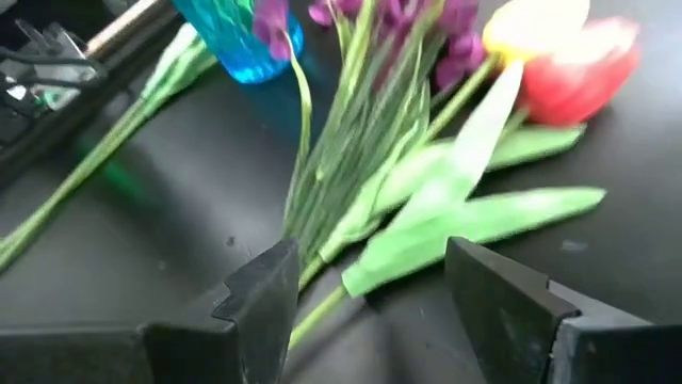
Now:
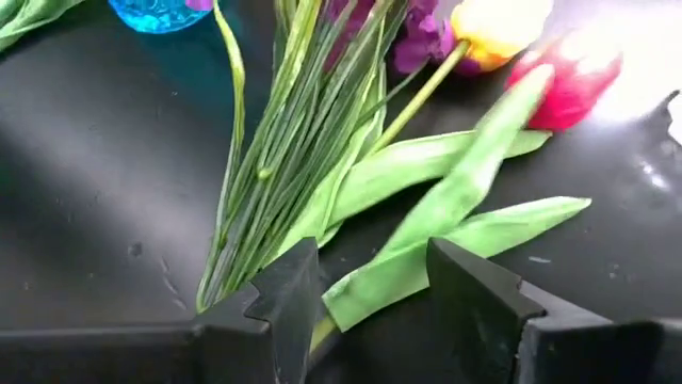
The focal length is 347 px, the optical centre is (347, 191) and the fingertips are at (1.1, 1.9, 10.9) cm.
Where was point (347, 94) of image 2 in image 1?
[391, 108]
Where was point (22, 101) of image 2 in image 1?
[163, 143]
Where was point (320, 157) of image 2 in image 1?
[367, 161]
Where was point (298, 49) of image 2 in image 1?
[351, 77]
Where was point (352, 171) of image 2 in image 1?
[390, 172]
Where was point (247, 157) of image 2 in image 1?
[309, 164]
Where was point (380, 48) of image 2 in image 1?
[420, 69]
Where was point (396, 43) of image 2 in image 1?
[437, 63]
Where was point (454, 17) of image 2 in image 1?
[484, 35]
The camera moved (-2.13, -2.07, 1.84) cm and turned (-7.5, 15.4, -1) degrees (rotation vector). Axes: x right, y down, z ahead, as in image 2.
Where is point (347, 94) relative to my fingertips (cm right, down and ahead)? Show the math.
Match in image 1: (391, 108)
Lens distortion: small
Without the rotation = (391, 108) rotated by (7.5, -15.4, 1) degrees = (299, 58)
Parallax in x = 299 - 347 = -48 px
Pixels from centre = 299 - 347 = -48 px
Depth = (focal length × move right - pixels from centre × move ahead) / parallax = (347 × (-2.13) - (-48) × 1.84) / (-48) = (-739.11 - (-88.32)) / (-48) = -650.79 / (-48) = 13.6 cm
Right of the camera = (x - centre x) × depth / focal length = (347 - 347) × 13.6 / 347 = 0.0 cm
Down from the camera = (y - centre y) × depth / focal length = (94 - 191) × 13.6 / 347 = -3.8 cm
Offset = (right, down, depth) - fingertips = (0.0, -3.8, 13.6) - (1.1, 1.9, 10.9) = (-1.1, -5.7, 2.7) cm
Between the fingers? no
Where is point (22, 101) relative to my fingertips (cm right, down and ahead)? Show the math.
Match in image 1: (163, 143)
Lens distortion: small
Without the rotation = (163, 143) rotated by (7.5, -15.4, 1) degrees = (12, 74)
Parallax in y = 74 - 101 = -27 px
Pixels from centre = 74 - 191 = -117 px
Depth = (focal length × move down - pixels from centre × move ahead) / parallax = (347 × (-2.07) - (-117) × 1.84) / (-27) = (-718.29 - (-215.28)) / (-27) = -503.01 / (-27) = 18.6 cm
Right of the camera ≈ -17.7 cm
Down from the camera ≈ -4.9 cm
Offset = (right, down, depth) - fingertips = (-17.7, -4.9, 18.6) - (1.1, 1.9, 10.9) = (-18.8, -6.8, 7.7) cm
Between the fingers? no
